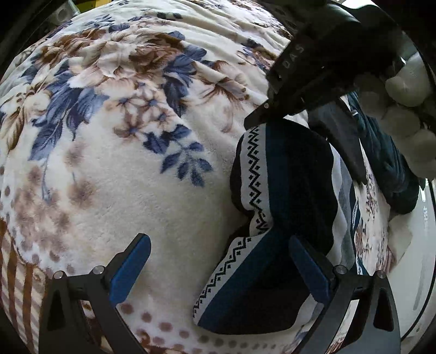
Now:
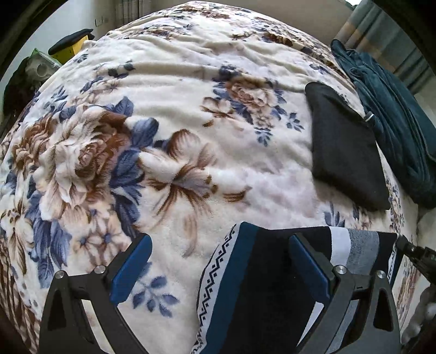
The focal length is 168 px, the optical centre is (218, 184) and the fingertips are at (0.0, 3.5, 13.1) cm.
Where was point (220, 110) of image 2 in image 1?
[248, 61]
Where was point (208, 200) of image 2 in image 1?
[242, 102]
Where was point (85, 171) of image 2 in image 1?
[141, 57]
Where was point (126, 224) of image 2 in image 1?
[171, 99]
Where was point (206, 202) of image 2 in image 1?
[240, 103]
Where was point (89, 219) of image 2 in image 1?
[135, 87]
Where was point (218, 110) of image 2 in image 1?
[247, 60]
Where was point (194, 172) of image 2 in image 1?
[234, 82]
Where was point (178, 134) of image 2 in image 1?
[220, 61]
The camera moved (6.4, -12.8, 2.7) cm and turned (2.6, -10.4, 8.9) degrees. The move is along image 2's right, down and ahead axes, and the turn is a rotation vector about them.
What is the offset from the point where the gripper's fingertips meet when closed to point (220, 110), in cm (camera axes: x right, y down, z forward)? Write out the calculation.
In image 1: (248, 61)
Lens distortion: too large to triangulate
Depth ≈ 22.7 cm
Right of the camera ≈ 0.3 cm
Down from the camera ≈ -10.8 cm
Offset = (right, down, depth) − fingertips = (0.3, -10.8, 22.7) − (0.0, 3.5, 13.1) = (0.3, -14.3, 9.6) cm
Between the fingers? no
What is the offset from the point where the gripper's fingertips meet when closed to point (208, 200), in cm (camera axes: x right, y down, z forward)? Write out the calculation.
In image 1: (242, 102)
Lens distortion: too large to triangulate
Depth ≈ 18.1 cm
Right of the camera = (x − centre x) × depth / focal length = (208 − 218) × 18.1 / 168 = -1.1 cm
Down from the camera = (y − centre y) × depth / focal length = (200 − 184) × 18.1 / 168 = 1.7 cm
Offset = (right, down, depth) − fingertips = (-1.1, 1.7, 18.1) − (0.0, 3.5, 13.1) = (-1.1, -1.8, 5.0) cm
Between the fingers? no
